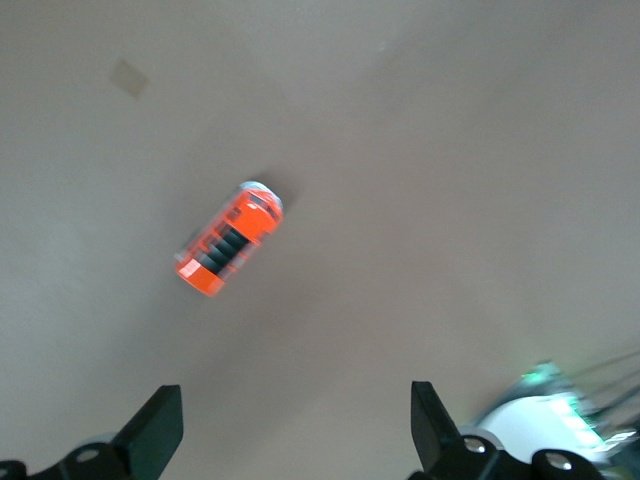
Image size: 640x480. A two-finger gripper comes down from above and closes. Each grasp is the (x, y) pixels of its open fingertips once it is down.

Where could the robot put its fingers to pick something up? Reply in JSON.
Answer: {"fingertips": [[206, 211], [252, 250]]}

